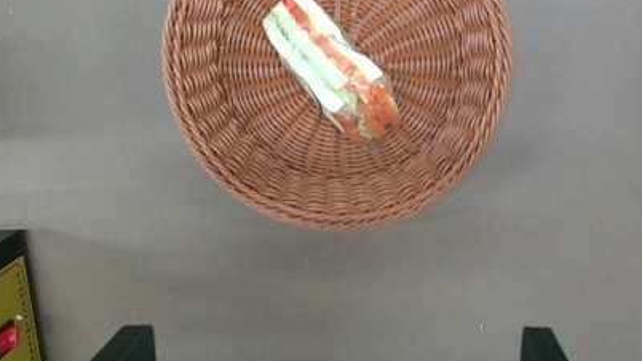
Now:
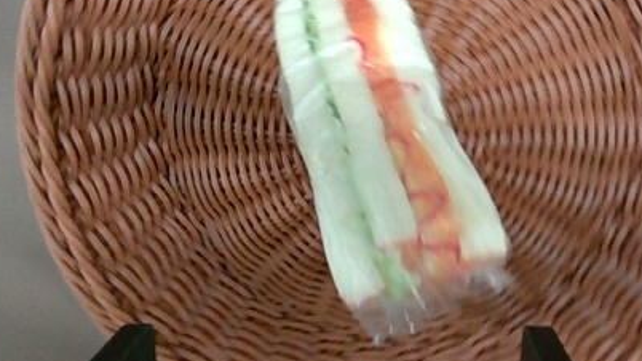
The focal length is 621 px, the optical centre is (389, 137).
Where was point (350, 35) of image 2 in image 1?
[301, 27]
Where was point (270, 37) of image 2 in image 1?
[268, 47]
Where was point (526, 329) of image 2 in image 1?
on the gripper
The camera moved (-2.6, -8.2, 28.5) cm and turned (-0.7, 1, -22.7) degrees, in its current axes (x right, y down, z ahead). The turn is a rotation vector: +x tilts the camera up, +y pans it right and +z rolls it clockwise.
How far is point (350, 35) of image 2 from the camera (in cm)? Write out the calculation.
Same point in image 1: (301, 27)
Lens distortion: small
Corrected for the turn = (301, 27) rotated by (0.7, -1, 22.7) degrees = (341, -9)
Parallax in y = -9 - 35 = -44 px
Pixels from centre = -9 - 137 = -146 px
Depth = (focal length * move down - pixels from centre * move ahead) / parallax = (621 * (-8.2) - (-146) * 28.5) / (-44) = (-5092.2 - (-4161)) / (-44) = -931.2 / (-44) = 21.2 cm
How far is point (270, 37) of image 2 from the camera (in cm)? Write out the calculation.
Same point in image 1: (268, 47)
Lens distortion: small
Corrected for the turn = (268, 47) rotated by (0.7, -1, 22.7) degrees = (303, -3)
Parallax in y = -3 - 37 = -40 px
Pixels from centre = -3 - 137 = -140 px
Depth = (focal length * move down - pixels from centre * move ahead) / parallax = (621 * (-8.2) - (-140) * 28.5) / (-40) = (-5092.2 - (-3990)) / (-40) = -1102.2 / (-40) = 27.6 cm
